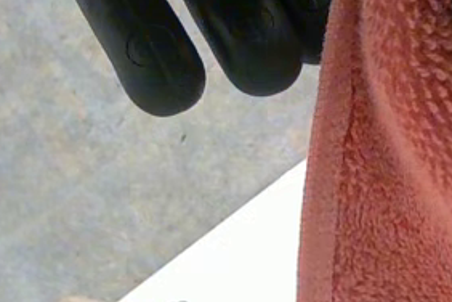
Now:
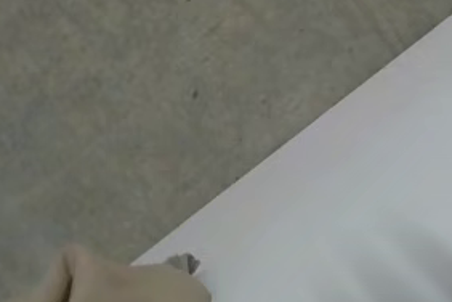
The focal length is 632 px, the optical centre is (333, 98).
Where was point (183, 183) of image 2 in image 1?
[169, 225]
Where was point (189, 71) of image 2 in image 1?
[179, 115]
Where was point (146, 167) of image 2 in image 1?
[133, 209]
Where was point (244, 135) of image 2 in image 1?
[230, 177]
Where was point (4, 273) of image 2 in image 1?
out of view
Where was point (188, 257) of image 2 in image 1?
out of view
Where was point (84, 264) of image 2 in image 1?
out of view
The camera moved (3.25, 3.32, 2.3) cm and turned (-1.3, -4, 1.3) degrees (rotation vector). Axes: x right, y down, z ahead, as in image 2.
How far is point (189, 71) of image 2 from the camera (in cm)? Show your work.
Match in image 1: (179, 115)
Lens distortion: small
Corrected for the turn = (179, 115) rotated by (1.3, 4, -1.3) degrees = (225, 103)
Parallax in x = 225 - 189 = 36 px
Pixels from centre = 225 - 333 = -108 px
Depth = (focal length * move right - pixels from centre * move ahead) / parallax = (632 * 3.25 - (-108) * 2.3) / 36 = (2054 - (-248.4)) / 36 = 2302.4 / 36 = 64.0 cm
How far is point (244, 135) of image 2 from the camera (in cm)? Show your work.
Match in image 1: (230, 177)
Lens distortion: small
Corrected for the turn = (230, 177) rotated by (1.3, 4, -1.3) degrees = (277, 164)
Parallax in x = 277 - 244 = 33 px
Pixels from centre = 277 - 333 = -56 px
Depth = (focal length * move right - pixels from centre * move ahead) / parallax = (632 * 3.25 - (-56) * 2.3) / 33 = (2054 - (-128.8)) / 33 = 2182.8 / 33 = 66.1 cm
